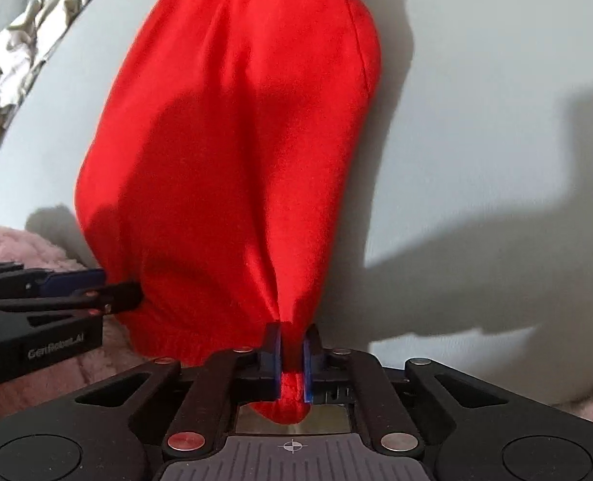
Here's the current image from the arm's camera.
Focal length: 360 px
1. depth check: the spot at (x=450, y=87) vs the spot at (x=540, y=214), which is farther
Comparing the spot at (x=540, y=214) and the spot at (x=450, y=87), the more distant object is the spot at (x=450, y=87).
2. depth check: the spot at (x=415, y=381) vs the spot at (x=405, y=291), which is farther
Comparing the spot at (x=405, y=291) and the spot at (x=415, y=381), the more distant object is the spot at (x=405, y=291).
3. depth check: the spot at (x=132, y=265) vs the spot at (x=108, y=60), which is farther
Comparing the spot at (x=108, y=60) and the spot at (x=132, y=265), the more distant object is the spot at (x=108, y=60).
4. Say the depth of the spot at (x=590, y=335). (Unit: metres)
The distance from the camera to the spot at (x=590, y=335) comes out to 0.139 metres.
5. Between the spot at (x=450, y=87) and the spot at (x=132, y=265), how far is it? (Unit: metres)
The distance separating the spot at (x=132, y=265) and the spot at (x=450, y=87) is roughly 0.225 metres.
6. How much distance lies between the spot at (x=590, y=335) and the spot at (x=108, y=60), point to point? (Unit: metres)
The actual distance between the spot at (x=590, y=335) and the spot at (x=108, y=60) is close to 0.449 metres.
